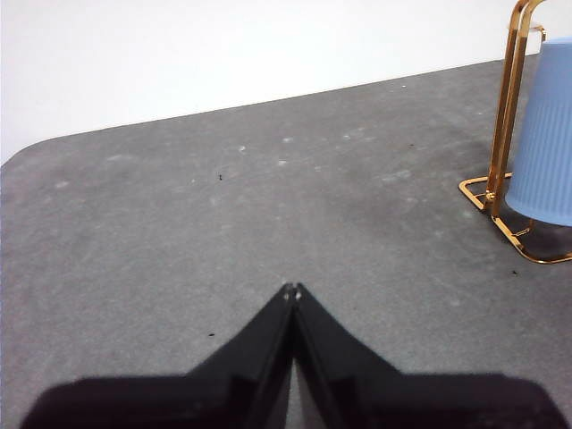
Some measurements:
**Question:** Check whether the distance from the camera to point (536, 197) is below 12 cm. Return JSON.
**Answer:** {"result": false}

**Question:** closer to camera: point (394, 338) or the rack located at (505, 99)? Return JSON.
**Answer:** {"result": "point (394, 338)"}

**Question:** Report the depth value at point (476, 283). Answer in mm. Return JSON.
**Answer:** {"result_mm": 294}

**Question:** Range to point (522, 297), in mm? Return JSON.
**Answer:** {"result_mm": 278}

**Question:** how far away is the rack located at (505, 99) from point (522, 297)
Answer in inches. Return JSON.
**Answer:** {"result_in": 5.7}

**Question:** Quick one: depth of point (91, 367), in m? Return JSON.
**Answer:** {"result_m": 0.278}

